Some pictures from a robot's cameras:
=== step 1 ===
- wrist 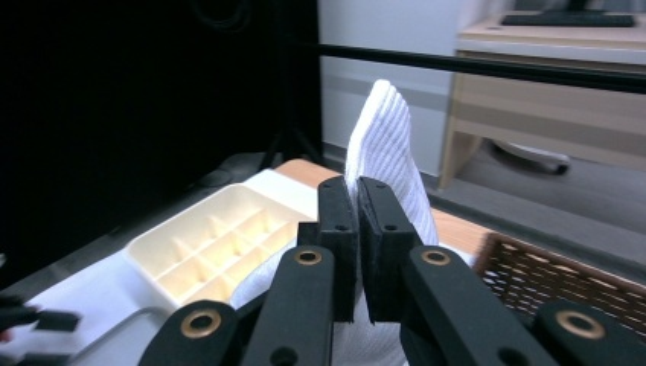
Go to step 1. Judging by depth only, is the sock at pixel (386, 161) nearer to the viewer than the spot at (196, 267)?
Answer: yes
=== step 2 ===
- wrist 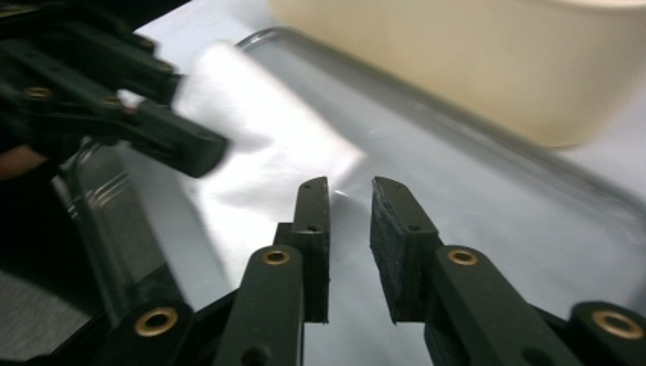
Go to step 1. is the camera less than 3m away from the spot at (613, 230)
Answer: yes
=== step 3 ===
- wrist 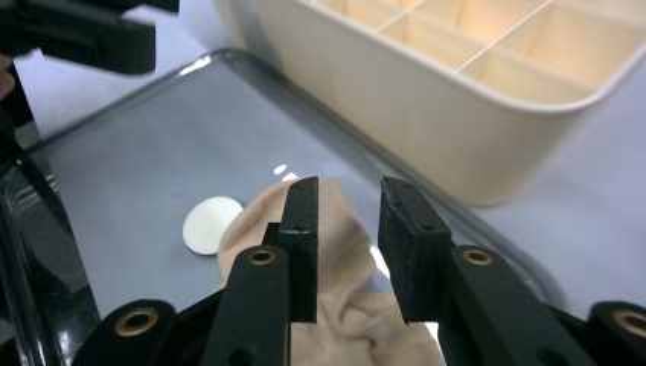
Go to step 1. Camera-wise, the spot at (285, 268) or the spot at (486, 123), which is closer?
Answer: the spot at (285, 268)
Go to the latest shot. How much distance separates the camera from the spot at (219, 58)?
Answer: roughly 0.281m
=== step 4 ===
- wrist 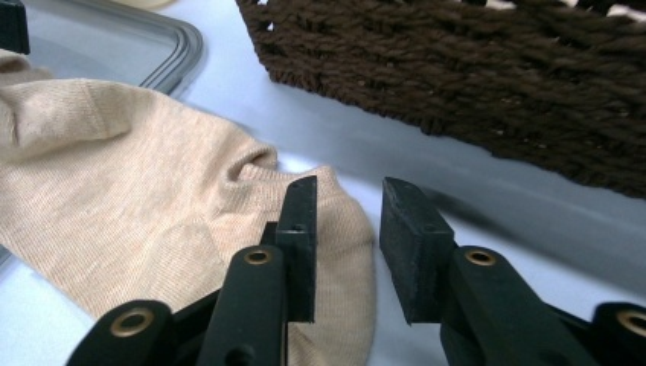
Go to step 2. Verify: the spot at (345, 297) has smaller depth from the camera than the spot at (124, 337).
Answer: no
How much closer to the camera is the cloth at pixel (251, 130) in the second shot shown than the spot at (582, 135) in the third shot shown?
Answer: 0.043m
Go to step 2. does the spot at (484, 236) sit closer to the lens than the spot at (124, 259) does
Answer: yes
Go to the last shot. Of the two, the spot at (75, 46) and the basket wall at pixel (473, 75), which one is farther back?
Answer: the spot at (75, 46)
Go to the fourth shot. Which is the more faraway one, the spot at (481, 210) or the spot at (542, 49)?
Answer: the spot at (481, 210)
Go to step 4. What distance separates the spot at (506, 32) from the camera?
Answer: roughly 0.090m
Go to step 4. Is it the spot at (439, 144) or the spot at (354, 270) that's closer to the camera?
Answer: the spot at (354, 270)
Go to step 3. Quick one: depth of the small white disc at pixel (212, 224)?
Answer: roughly 0.180m
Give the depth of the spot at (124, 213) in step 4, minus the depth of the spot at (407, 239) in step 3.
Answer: 0.053m
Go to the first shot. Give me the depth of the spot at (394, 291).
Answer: roughly 0.080m
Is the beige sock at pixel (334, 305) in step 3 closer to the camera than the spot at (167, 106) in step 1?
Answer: yes
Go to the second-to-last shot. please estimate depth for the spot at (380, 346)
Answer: roughly 0.114m
